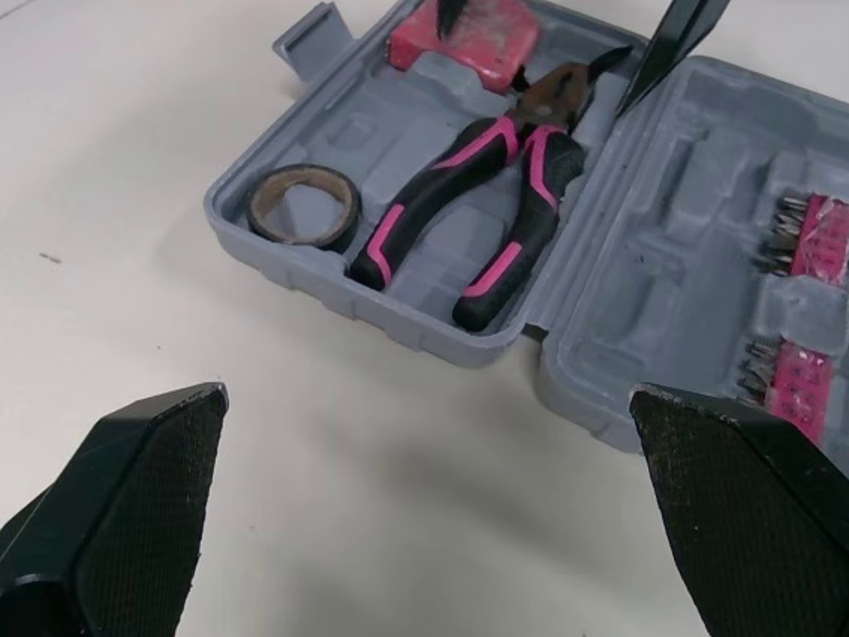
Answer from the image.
A grasp on the tape roll requires a jaw opening of about 0.04 meters.
The segment joining the tape roll at 336,185 and the case at 649,291 has a length of 0.12 meters.
